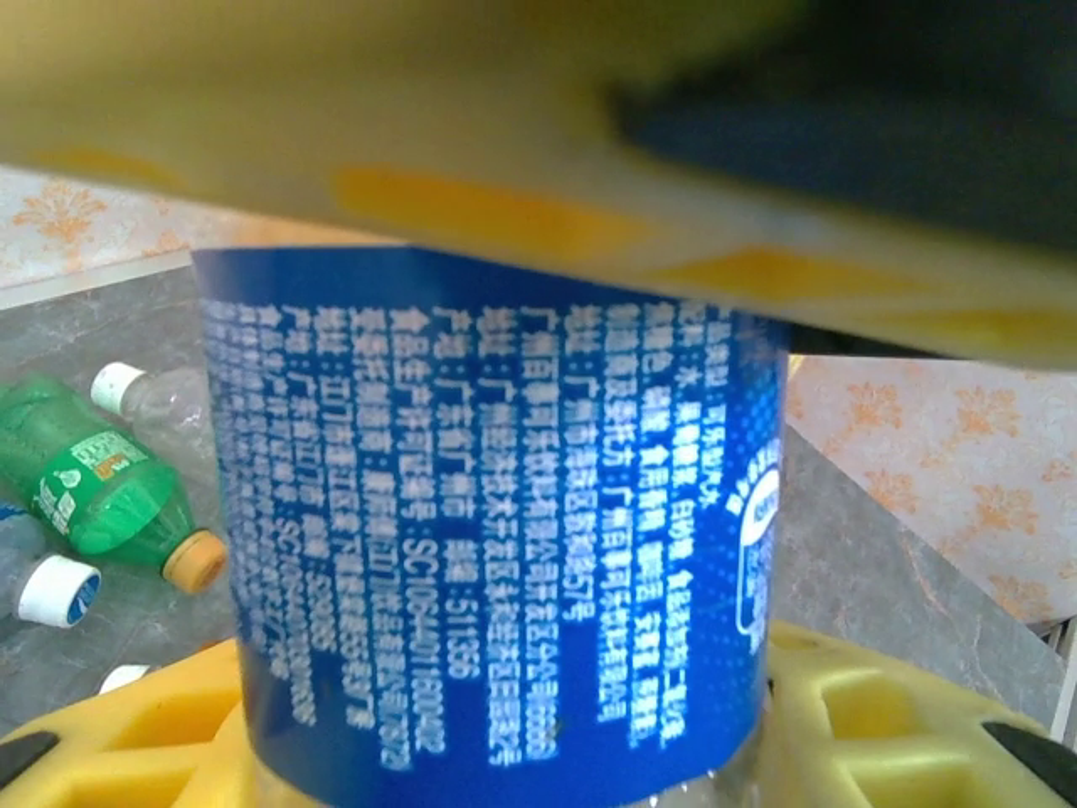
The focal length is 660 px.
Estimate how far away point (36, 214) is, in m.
0.470
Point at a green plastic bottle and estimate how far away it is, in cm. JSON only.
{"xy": [79, 472], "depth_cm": 33.5}
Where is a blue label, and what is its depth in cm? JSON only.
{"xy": [498, 475], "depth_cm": 4.8}
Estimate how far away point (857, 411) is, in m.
0.659
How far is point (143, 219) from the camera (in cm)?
52.8
